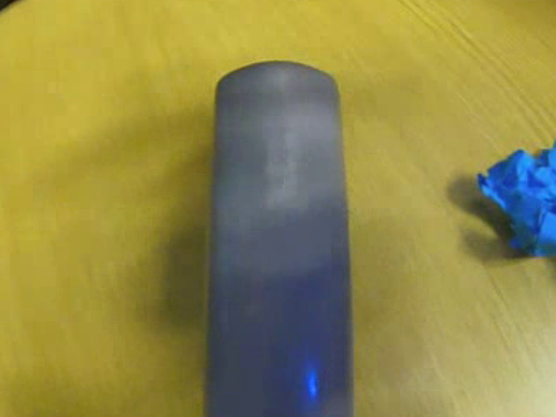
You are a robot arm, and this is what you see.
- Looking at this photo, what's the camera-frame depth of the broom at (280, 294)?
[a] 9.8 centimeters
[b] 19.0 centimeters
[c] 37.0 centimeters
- a
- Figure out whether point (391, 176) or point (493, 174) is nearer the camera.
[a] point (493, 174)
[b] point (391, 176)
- a
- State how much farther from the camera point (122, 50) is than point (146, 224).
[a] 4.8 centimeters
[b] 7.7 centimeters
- a
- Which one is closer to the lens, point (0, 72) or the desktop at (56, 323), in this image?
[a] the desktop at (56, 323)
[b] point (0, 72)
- a
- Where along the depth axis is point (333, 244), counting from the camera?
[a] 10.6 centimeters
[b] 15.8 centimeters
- a
